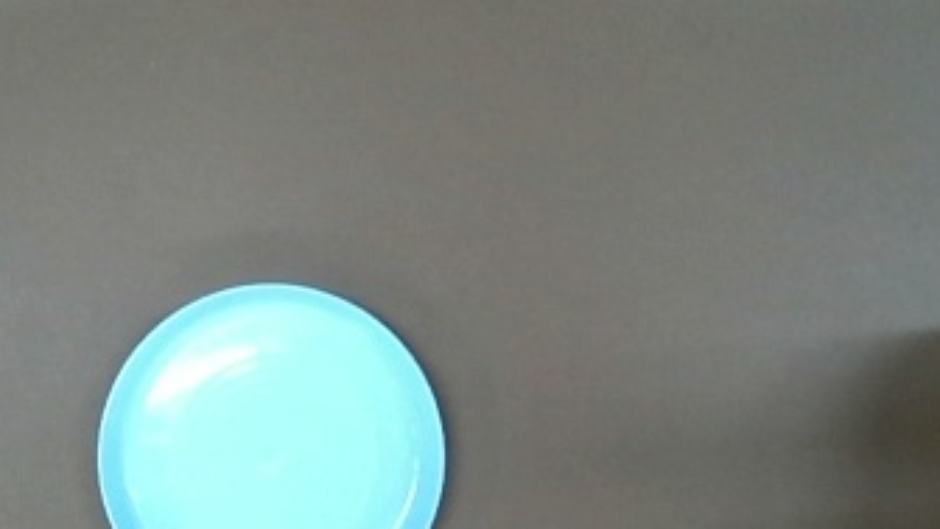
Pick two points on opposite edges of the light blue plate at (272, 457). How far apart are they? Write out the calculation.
True size ≈ 18.6 cm
Edge pixels: (99, 457), (446, 457)
Apparent size = 446 - 99 = 347 px
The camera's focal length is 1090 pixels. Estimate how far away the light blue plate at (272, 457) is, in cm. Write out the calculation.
Depth = focal length × true size / apparent size = 1090 × 18.6 / 347 = 58.4 cm
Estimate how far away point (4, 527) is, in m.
0.600
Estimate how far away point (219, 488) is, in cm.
59.1
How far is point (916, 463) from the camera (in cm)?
58.9
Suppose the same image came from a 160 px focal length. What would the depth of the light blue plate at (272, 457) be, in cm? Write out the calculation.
Depth = focal length × true size / apparent size = 160 × 18.6 / 347 = 8.6 cm
